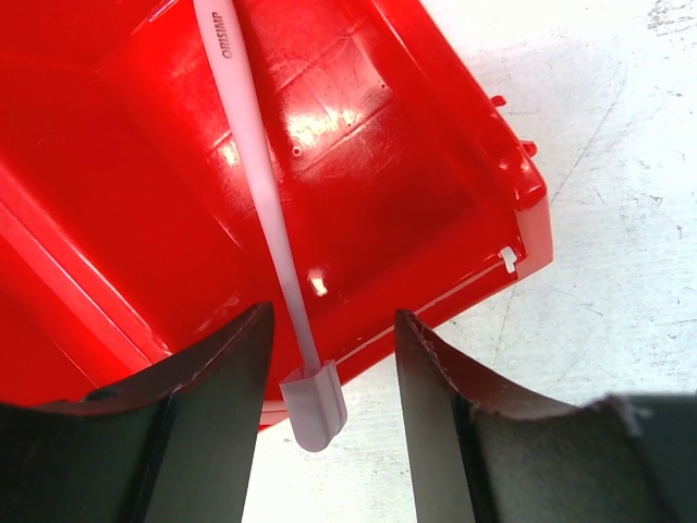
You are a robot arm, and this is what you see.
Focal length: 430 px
> In this image, is the spot at (598, 340) over 450 mm away from the camera?
No
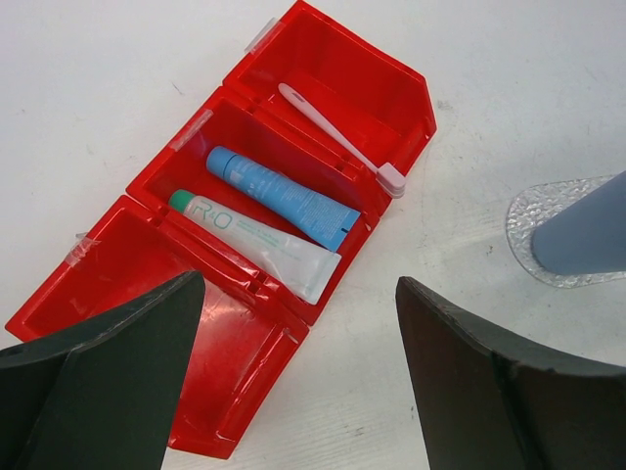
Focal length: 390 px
> In this image, is the spot at (569, 155) over 1100 mm away from the camera?
No
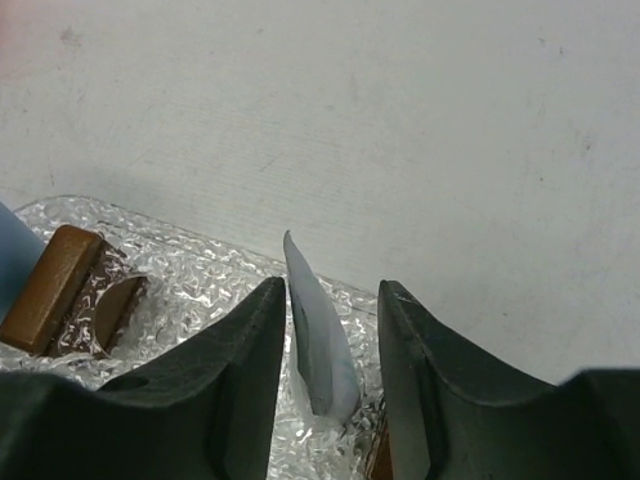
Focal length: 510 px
> In this image, is the spot at (473, 287) over 200 mm away from the camera?
Yes
